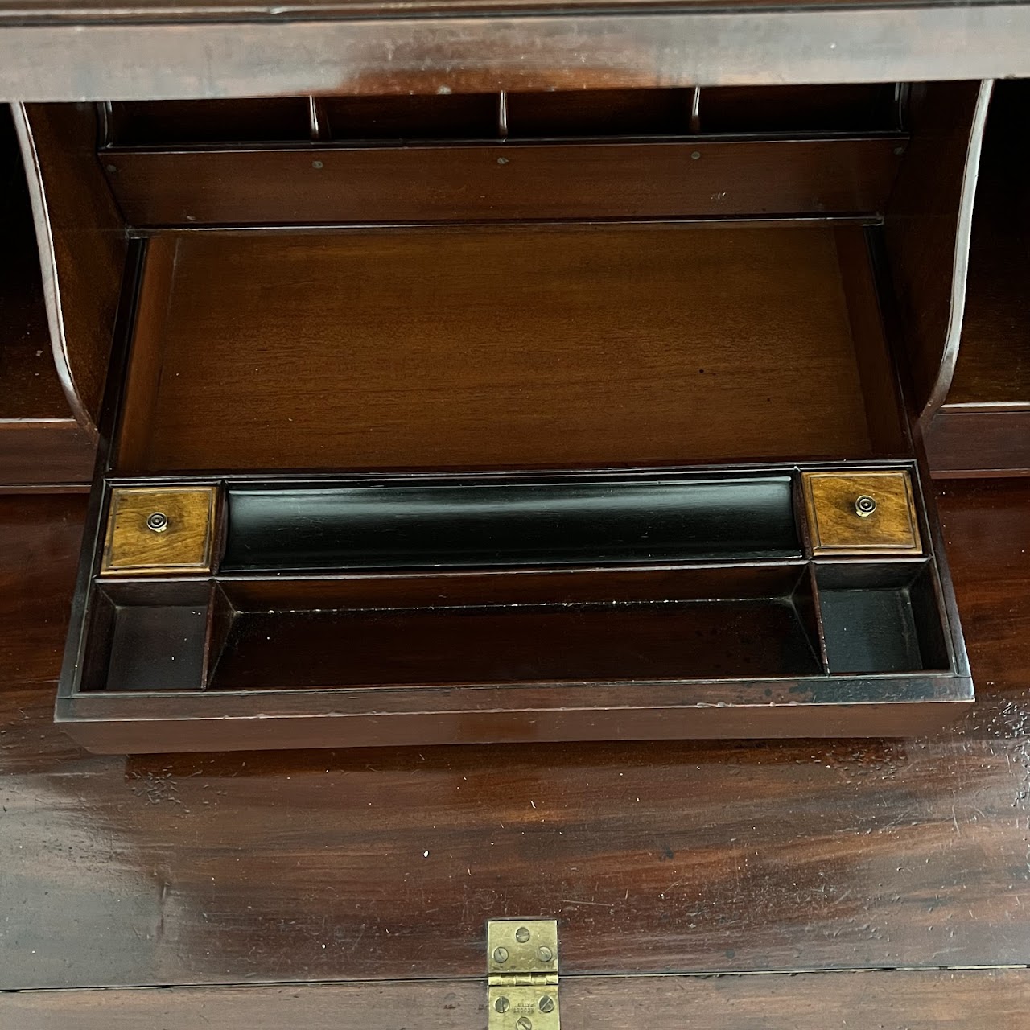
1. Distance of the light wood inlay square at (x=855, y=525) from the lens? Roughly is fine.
approx. 78 cm
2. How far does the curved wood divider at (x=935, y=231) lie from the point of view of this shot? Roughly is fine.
approx. 80 cm
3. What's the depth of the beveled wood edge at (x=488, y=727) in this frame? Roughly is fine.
approx. 77 cm
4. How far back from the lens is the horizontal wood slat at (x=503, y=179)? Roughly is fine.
approx. 84 cm
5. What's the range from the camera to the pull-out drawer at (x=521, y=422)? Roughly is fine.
approx. 85 cm
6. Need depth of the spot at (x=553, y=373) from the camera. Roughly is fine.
approx. 86 cm
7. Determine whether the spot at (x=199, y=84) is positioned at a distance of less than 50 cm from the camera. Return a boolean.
false
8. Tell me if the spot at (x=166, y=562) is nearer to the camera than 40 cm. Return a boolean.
false
